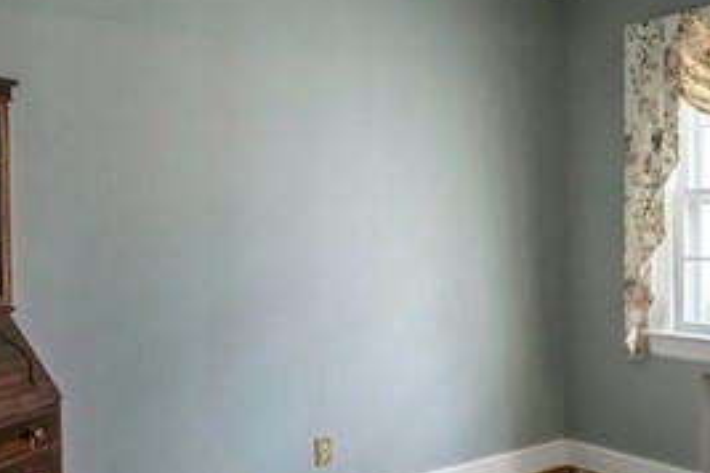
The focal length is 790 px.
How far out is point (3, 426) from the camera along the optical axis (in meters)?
2.49

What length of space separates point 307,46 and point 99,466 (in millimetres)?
1824

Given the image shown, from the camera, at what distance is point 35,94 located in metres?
2.91

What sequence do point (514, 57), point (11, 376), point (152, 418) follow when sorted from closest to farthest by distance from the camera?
point (11, 376) < point (152, 418) < point (514, 57)

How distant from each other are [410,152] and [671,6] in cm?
143

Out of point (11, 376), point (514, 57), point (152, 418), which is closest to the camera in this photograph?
point (11, 376)

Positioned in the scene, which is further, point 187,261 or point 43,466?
point 187,261

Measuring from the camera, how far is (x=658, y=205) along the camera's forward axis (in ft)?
11.8

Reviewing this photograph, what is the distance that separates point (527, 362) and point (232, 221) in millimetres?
1794

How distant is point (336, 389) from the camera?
3544 mm

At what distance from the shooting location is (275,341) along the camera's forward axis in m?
3.39

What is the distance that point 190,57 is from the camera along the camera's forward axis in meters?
3.18

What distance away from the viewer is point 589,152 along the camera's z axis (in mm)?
4046

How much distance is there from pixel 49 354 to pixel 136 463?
0.52 metres

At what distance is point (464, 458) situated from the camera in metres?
3.90

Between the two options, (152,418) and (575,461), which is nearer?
(152,418)

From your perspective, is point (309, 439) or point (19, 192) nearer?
point (19, 192)

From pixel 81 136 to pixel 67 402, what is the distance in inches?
36.8

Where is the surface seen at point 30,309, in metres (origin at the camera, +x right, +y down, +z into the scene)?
(-1.07, 0.24, 2.89)

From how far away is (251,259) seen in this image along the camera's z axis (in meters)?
3.33

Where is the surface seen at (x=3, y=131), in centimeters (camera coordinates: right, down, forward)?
(-109, -34, 271)

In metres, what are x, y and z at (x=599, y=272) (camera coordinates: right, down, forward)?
(1.30, 0.19, 4.01)

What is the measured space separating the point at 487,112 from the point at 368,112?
0.72 meters
